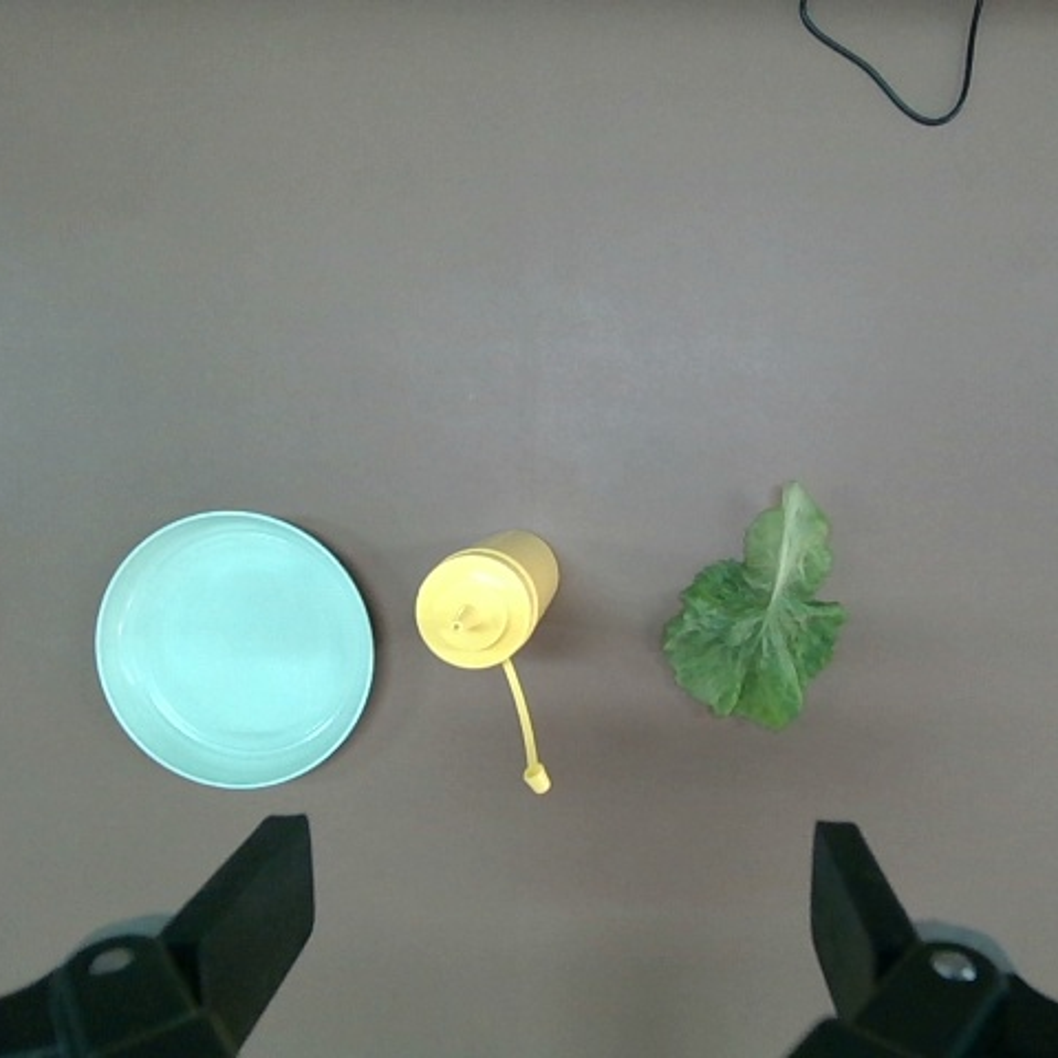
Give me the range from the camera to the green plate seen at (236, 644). 61.3cm
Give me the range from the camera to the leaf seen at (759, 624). 59.3cm
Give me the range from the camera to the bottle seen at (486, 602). 44.4cm
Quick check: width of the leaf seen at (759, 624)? 13.8cm
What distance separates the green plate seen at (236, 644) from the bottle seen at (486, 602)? 27.2cm
